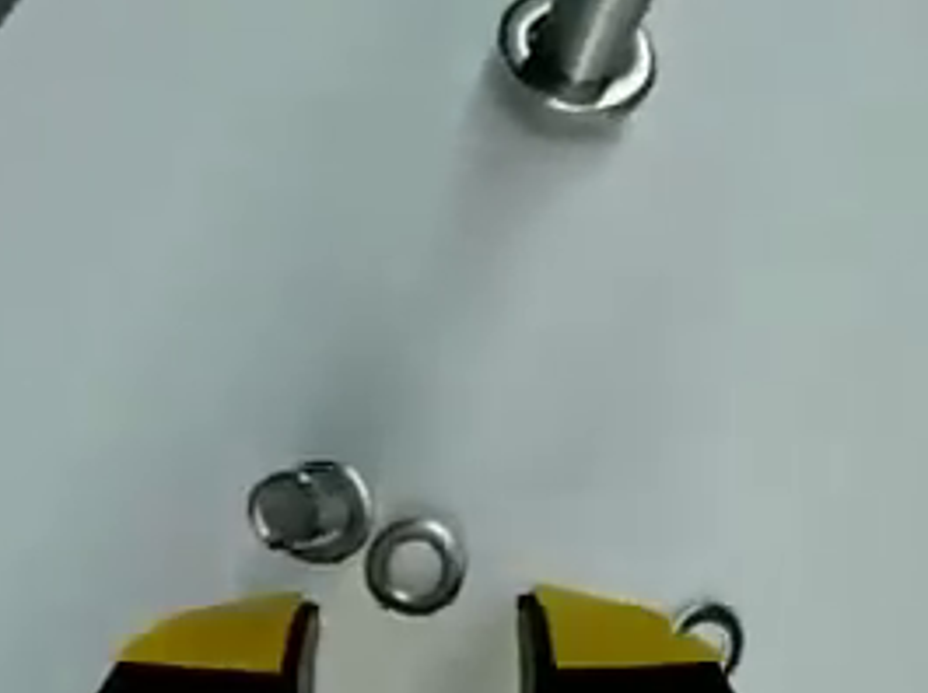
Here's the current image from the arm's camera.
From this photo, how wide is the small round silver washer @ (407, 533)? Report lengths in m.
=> 0.019 metres
